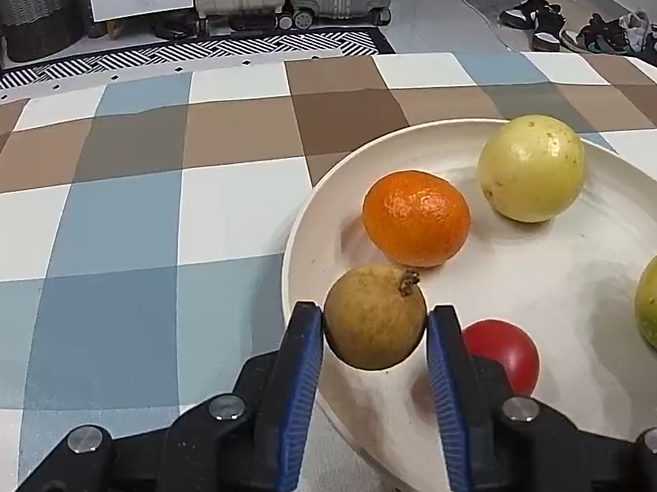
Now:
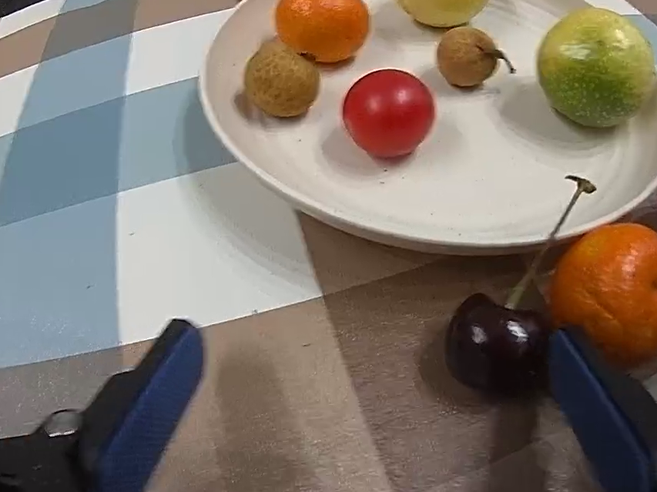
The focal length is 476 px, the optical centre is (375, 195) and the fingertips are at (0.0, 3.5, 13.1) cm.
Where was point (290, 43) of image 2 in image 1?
[383, 251]
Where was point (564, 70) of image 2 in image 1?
out of view
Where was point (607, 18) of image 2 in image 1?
out of view
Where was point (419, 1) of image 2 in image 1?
[512, 198]
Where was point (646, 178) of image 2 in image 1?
out of view
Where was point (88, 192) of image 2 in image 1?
[143, 394]
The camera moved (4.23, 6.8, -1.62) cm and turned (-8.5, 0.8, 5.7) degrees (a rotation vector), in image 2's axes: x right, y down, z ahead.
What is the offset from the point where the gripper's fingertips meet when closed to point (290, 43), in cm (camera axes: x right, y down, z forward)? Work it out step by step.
In image 1: (383, 251)
Lens distortion: small
Corrected for the turn = (383, 251) rotated by (8.5, -0.8, -5.7) degrees = (378, 180)
Shift in y = 180 - 43 = 137 px
Pixels from centre = 180 - 195 = -15 px
Depth = (focal length * move down - pixels from centre * move ahead) / shift = (476 * 6.8 - (-15) * (-1.62)) / 137 = (3236.8 - 24.3) / 137 = 3212.5 / 137 = 23.4 cm
Right of the camera ~ -4.4 cm
Down from the camera ~ -7.9 cm
From the fingertips = (right, down, depth) - fingertips = (-4.4, -7.9, 23.4) - (0.0, 3.5, 13.1) = (-4.4, -11.4, 10.3) cm
Between the fingers? no
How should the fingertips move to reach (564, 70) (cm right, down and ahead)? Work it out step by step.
In image 1: out of view, so can't triangulate
Depth ~ 19.8 cm
Right of the camera ~ 8.6 cm
Down from the camera ~ -5.7 cm
From the fingertips = (right, down, depth) - fingertips = (8.6, -5.7, 19.8) - (0.0, 3.5, 13.1) = (8.6, -9.2, 6.7) cm
Between the fingers? no
